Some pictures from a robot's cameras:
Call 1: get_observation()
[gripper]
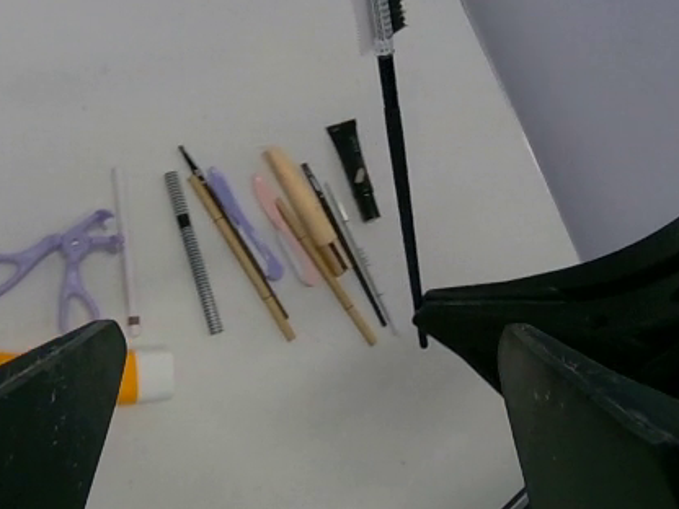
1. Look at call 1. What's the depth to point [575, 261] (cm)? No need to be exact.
77
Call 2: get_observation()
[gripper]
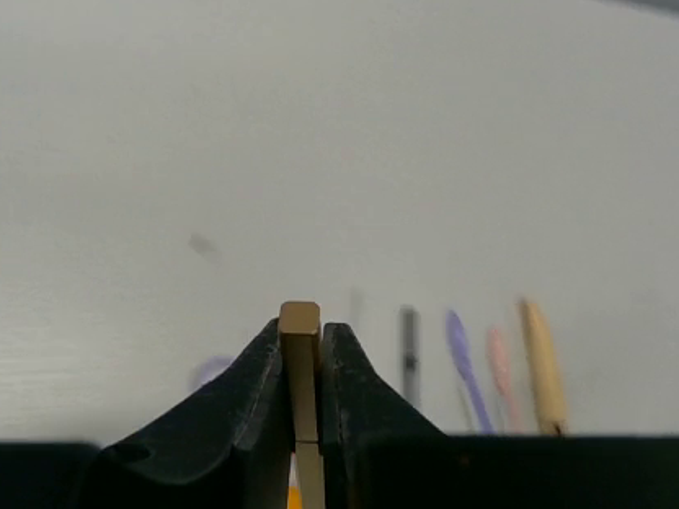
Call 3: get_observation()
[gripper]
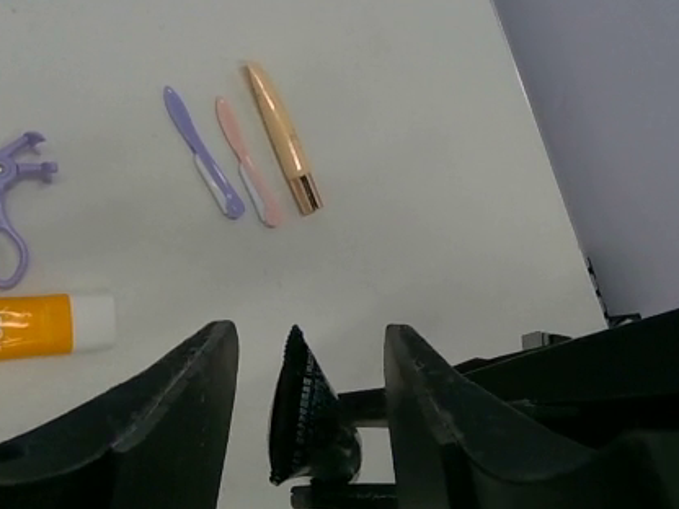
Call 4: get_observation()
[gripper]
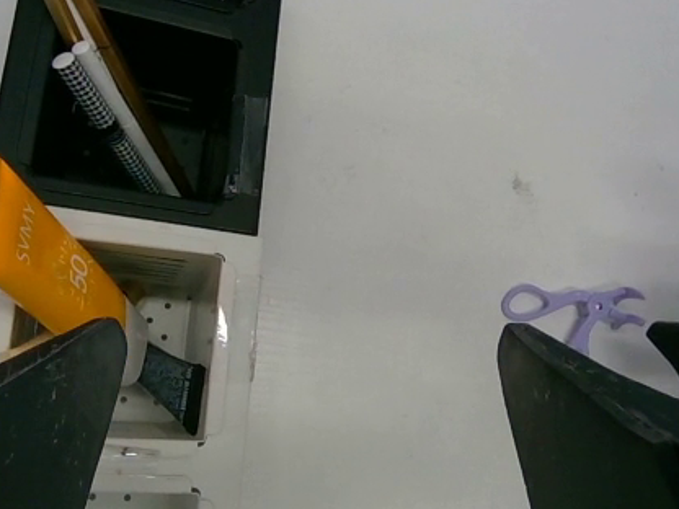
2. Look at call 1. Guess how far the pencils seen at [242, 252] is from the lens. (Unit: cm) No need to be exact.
51
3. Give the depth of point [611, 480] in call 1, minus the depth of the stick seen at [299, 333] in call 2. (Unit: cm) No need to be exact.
-3
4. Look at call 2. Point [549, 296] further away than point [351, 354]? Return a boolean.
true
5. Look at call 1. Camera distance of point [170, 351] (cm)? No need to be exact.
45
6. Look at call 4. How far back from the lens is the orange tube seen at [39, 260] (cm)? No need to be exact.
21
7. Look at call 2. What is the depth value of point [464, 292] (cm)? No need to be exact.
49
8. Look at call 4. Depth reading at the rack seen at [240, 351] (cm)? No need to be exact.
25
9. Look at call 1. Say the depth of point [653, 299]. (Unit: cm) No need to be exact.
23
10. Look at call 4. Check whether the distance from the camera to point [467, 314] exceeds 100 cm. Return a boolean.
false
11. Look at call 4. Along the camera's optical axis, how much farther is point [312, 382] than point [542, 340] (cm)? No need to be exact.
26
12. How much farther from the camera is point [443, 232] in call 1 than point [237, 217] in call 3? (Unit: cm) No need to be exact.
19
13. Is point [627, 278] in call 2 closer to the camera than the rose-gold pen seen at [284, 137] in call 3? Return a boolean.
false
